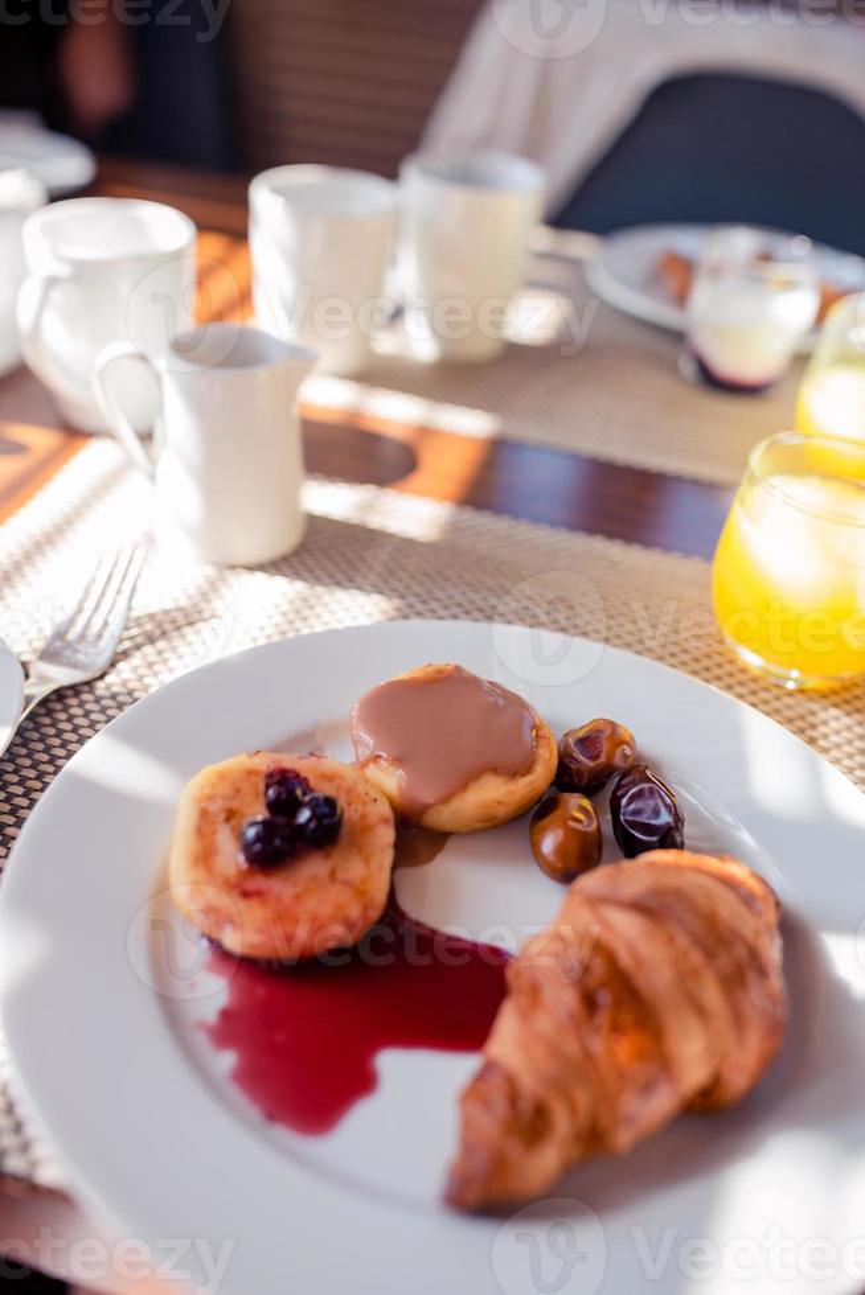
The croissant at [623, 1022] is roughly 6.4 cm across.
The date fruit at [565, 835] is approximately 2.1 cm in width.
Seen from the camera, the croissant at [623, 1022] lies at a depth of 38.4 cm.
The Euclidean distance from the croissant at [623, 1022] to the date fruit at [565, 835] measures 7.7 cm.
